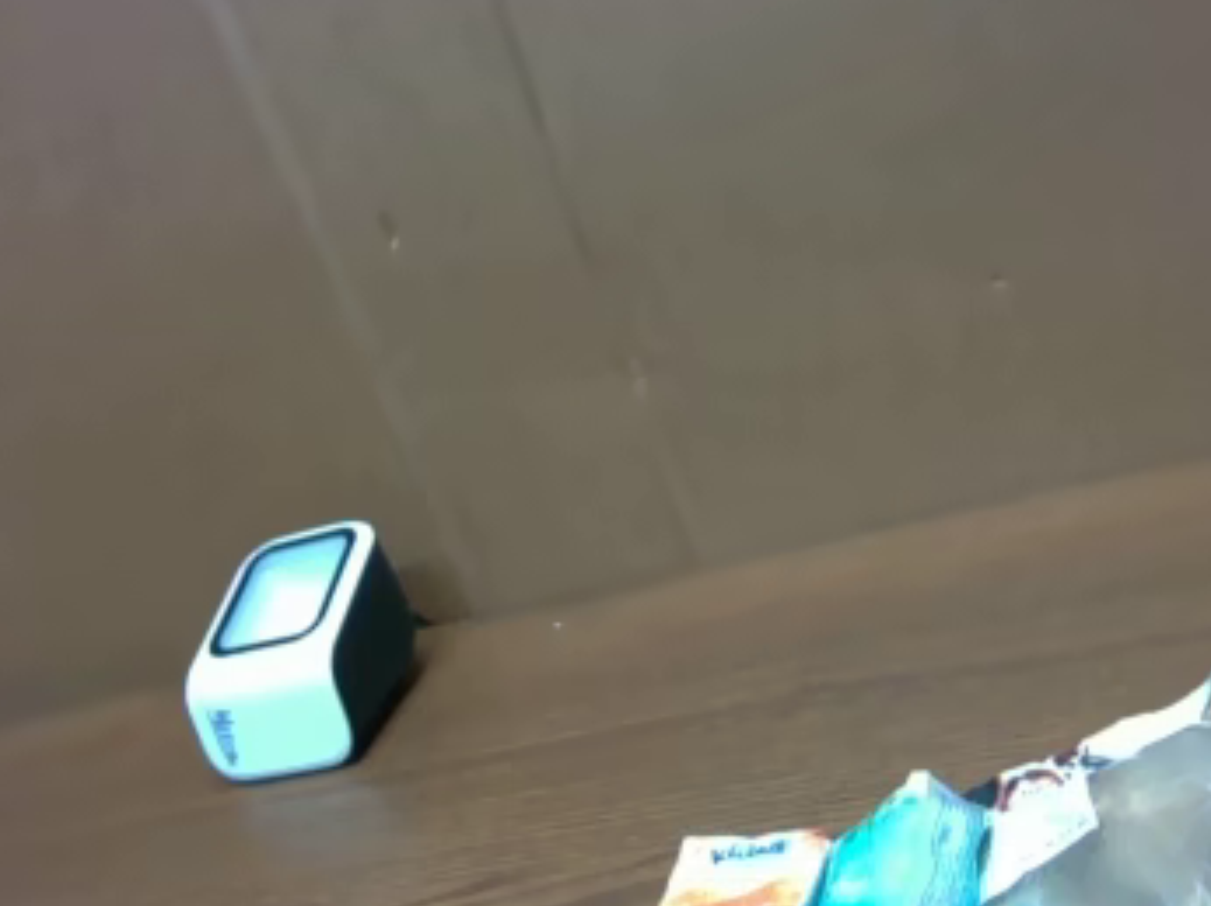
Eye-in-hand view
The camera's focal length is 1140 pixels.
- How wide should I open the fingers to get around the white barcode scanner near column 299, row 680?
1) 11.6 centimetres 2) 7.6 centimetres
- 1
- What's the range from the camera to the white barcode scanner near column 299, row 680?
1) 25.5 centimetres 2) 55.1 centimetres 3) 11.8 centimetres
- 2
